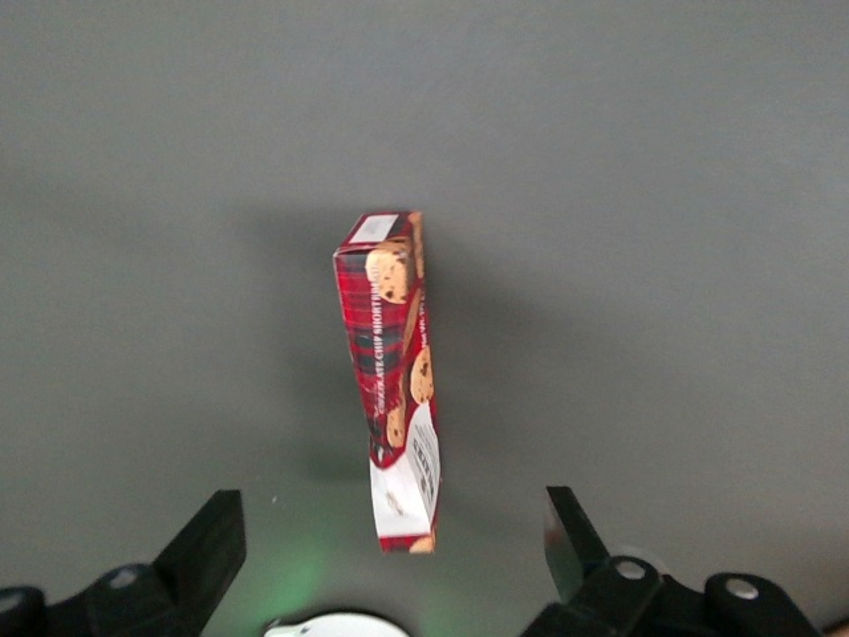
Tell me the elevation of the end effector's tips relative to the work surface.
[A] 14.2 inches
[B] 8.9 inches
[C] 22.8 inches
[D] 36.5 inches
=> B
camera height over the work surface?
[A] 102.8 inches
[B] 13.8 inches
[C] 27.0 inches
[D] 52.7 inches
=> B
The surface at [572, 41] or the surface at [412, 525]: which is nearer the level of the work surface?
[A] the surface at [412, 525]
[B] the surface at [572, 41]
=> B
